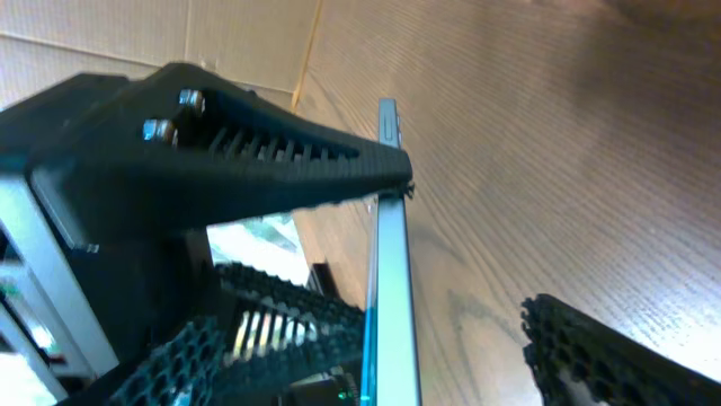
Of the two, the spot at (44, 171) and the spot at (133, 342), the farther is the spot at (133, 342).
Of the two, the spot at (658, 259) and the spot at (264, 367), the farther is the spot at (658, 259).
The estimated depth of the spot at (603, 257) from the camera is 191 millimeters.
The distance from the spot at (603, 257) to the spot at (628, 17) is 126 millimeters.
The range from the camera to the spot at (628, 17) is 188 millimeters.
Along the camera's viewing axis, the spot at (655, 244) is 170 millimeters out.
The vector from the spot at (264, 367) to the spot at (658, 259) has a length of 181 millimeters.
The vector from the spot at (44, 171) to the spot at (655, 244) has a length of 223 millimeters.
